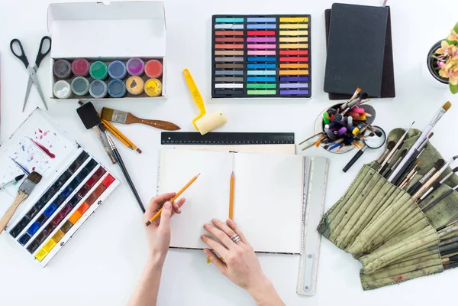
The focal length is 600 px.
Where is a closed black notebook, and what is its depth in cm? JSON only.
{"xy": [359, 51], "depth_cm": 138.4}
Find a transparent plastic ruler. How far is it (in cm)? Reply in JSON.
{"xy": [311, 223], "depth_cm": 137.9}
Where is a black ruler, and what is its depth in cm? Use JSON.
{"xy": [226, 138], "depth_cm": 139.9}
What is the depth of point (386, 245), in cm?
134.5
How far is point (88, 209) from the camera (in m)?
1.385
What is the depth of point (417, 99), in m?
1.401
